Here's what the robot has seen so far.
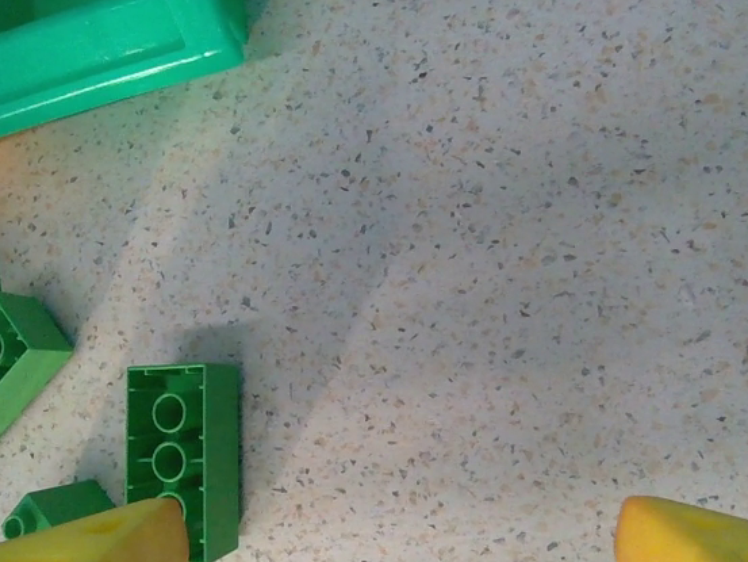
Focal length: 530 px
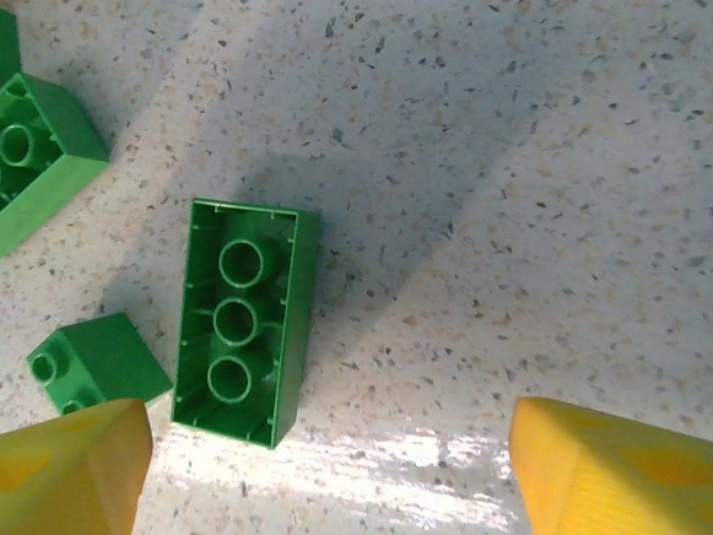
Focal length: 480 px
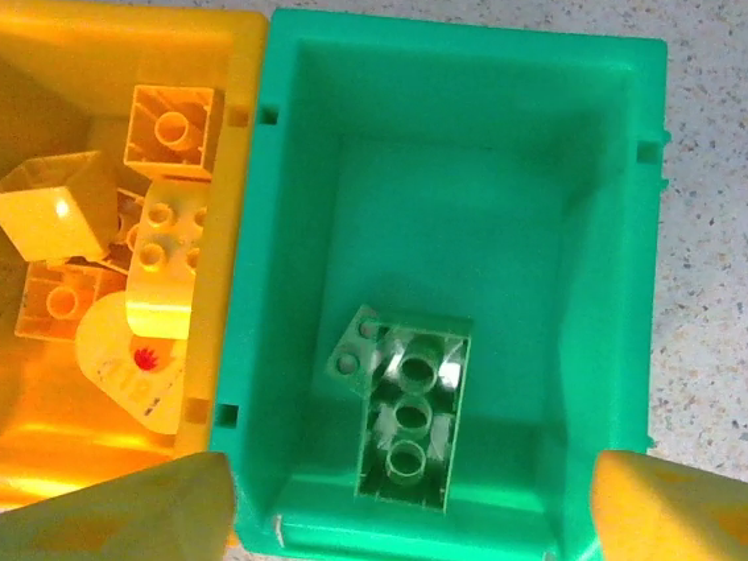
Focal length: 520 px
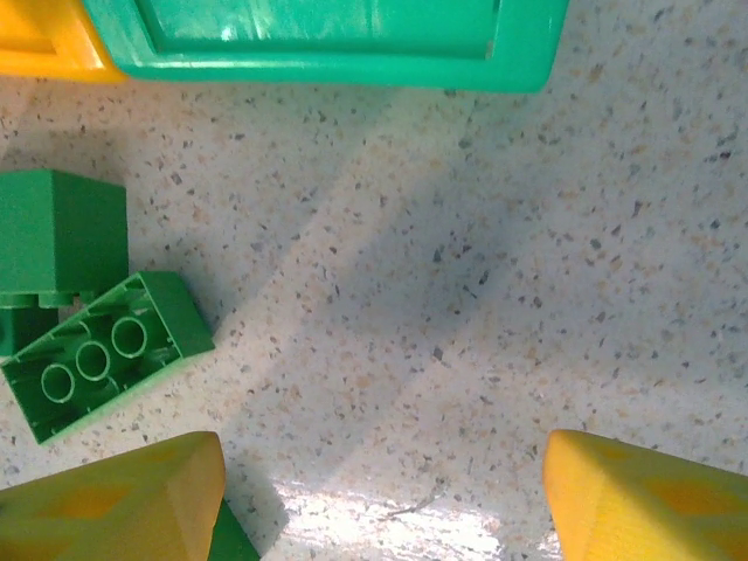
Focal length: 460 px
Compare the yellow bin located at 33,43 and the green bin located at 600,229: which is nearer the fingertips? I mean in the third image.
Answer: Nearer: the green bin
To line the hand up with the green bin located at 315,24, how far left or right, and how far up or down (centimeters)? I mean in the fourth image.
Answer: 1.7 centimeters to the left and 8.1 centimeters up in the gripper's own frame.
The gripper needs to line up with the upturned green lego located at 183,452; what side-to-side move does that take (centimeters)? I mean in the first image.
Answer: About 6.9 centimeters to the left, I think.
